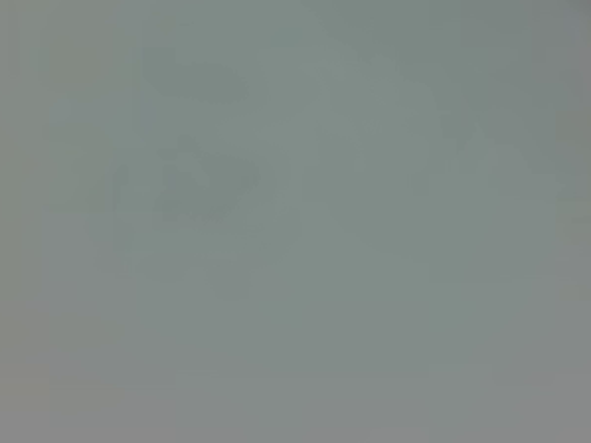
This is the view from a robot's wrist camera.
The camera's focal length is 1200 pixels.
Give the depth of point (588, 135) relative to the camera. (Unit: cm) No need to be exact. 46 cm.
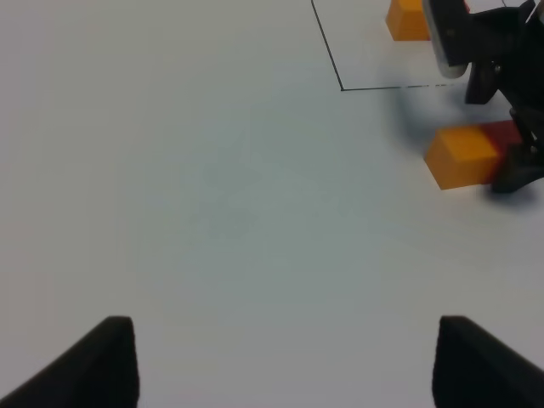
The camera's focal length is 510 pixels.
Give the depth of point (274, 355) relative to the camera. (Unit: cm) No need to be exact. 37 cm.
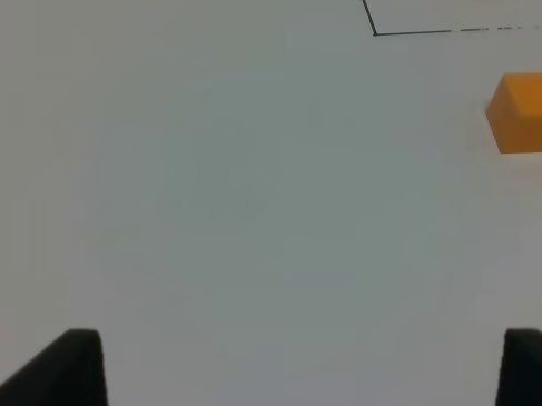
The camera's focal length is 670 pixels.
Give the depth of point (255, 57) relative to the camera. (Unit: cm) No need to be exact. 52 cm.
